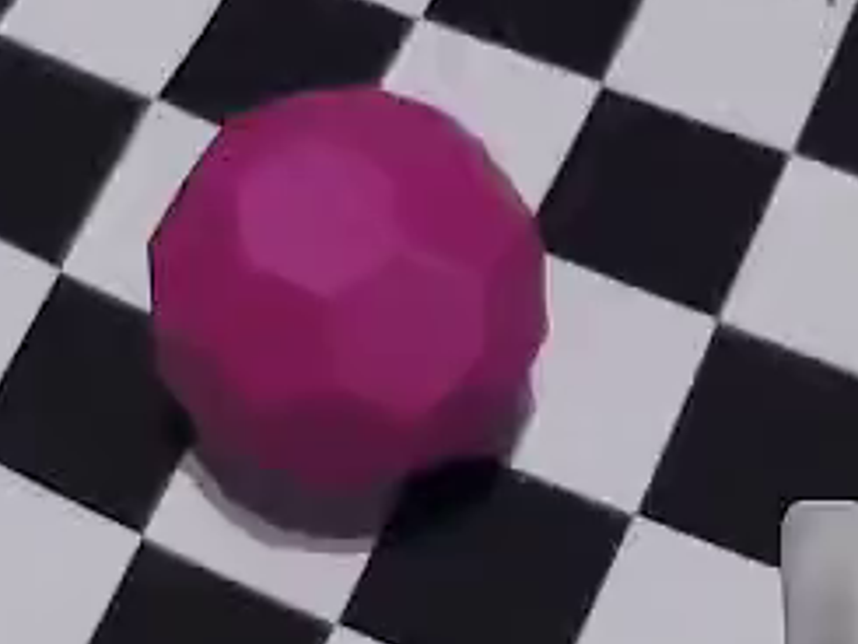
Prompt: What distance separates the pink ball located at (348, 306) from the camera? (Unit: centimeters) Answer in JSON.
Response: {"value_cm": 14.7}

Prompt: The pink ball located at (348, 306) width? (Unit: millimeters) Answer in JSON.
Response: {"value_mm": 33}

